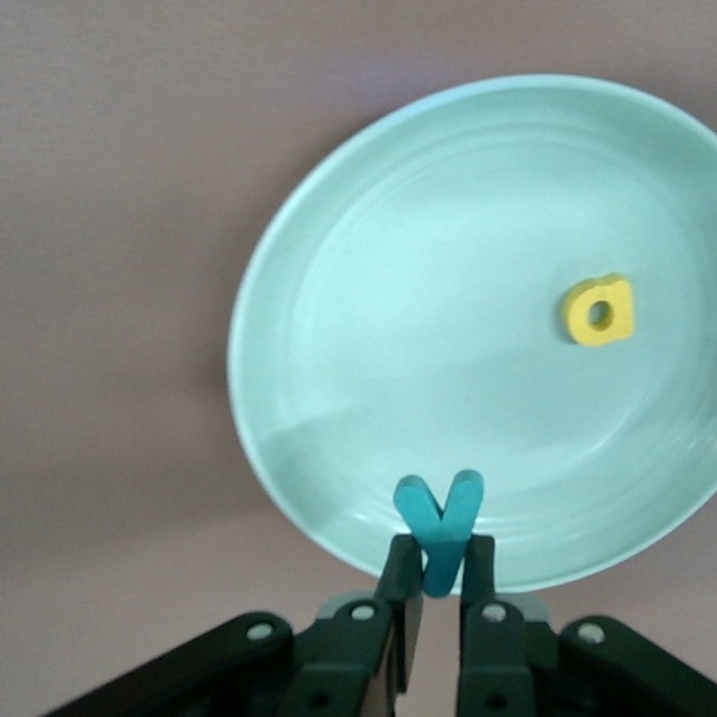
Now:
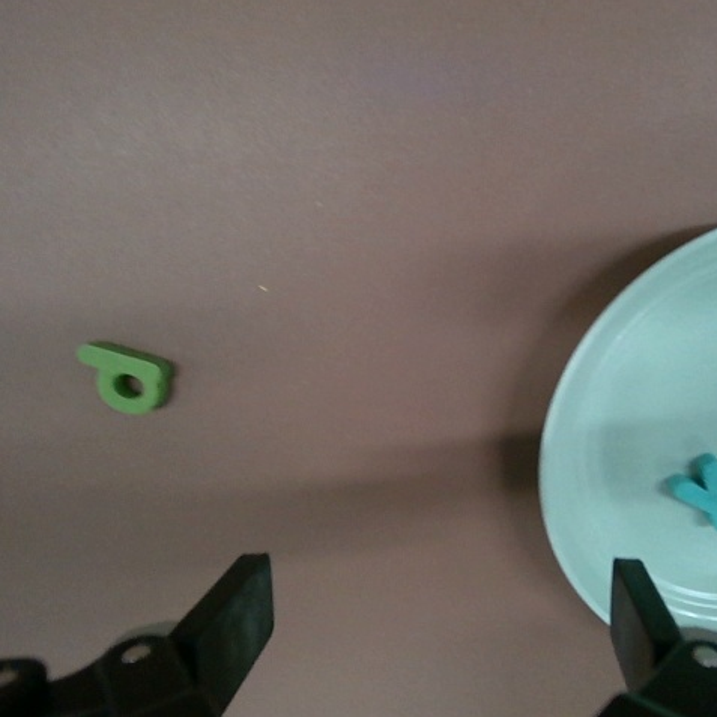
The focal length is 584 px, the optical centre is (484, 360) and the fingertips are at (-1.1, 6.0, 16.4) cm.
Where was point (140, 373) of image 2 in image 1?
out of view
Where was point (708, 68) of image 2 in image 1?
out of view
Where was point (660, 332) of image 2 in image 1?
[376, 242]
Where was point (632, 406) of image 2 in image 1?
[355, 330]
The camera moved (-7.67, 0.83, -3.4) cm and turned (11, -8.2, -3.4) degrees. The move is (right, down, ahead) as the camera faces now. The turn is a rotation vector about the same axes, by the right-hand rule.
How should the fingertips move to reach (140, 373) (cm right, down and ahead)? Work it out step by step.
In image 1: out of view, so can't triangulate
Estimated depth ≈ 22.7 cm
Right of the camera = (x - centre x) × depth / focal length = (140 - 484) × 22.7 / 584 = -13.4 cm
Down from the camera = (y - centre y) × depth / focal length = (373 - 360) × 22.7 / 584 = 0.5 cm
Offset = (right, down, depth) - fingertips = (-13.4, 0.5, 22.7) - (-1.1, 6.0, 16.4) = (-12.3, -5.5, 6.3) cm
Would closing now pinch that exact spot? no
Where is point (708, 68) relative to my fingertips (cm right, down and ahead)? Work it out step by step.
In image 1: out of view, so can't triangulate
Estimated depth ≈ 21.2 cm
Right of the camera = (x - centre x) × depth / focal length = (708 - 484) × 21.2 / 584 = 8.1 cm
Down from the camera = (y - centre y) × depth / focal length = (68 - 360) × 21.2 / 584 = -10.6 cm
Offset = (right, down, depth) - fingertips = (8.1, -10.6, 21.2) - (-1.1, 6.0, 16.4) = (9.2, -16.6, 4.8) cm
Would closing now pinch that exact spot? no
